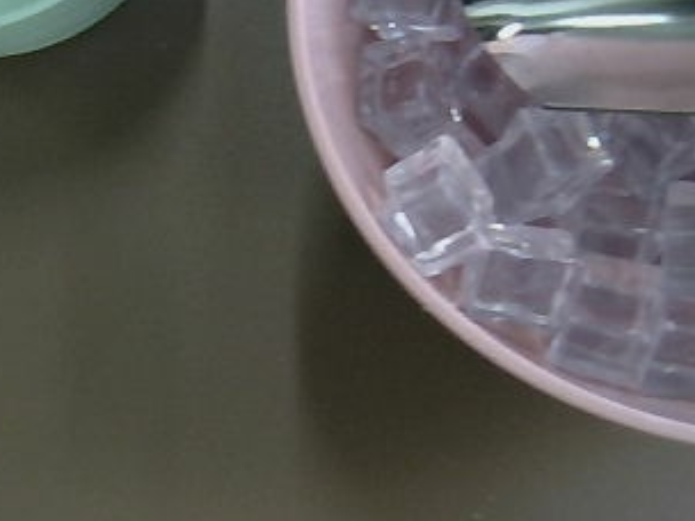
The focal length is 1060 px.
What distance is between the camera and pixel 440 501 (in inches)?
12.18

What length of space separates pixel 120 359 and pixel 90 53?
0.342 feet

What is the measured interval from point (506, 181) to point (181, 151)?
0.111 meters

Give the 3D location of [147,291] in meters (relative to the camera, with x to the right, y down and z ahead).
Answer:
(-0.063, 0.010, 0.331)

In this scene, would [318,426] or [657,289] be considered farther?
[318,426]

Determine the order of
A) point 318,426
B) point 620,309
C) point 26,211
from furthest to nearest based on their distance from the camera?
1. point 26,211
2. point 318,426
3. point 620,309

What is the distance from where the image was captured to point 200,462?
1.036 feet

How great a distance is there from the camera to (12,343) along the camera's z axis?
32.9 centimetres

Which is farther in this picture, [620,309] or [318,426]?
[318,426]

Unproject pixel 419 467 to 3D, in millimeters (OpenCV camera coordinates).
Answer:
(21, 61, 312)

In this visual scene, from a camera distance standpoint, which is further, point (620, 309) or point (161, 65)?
point (161, 65)

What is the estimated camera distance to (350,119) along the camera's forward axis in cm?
27.3

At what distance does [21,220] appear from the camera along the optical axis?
1.115ft

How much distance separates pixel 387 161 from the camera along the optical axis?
285 millimetres

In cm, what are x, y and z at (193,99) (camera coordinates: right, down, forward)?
(-5.0, -5.2, 34.6)

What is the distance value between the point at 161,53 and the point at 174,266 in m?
0.072

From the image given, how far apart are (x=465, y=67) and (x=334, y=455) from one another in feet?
0.385

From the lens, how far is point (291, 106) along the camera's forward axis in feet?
1.128

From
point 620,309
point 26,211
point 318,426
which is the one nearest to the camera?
point 620,309

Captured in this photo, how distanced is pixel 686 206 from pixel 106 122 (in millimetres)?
181

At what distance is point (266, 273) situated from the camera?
1.083 feet

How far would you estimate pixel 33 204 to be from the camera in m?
0.341

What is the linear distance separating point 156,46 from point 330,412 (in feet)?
0.440
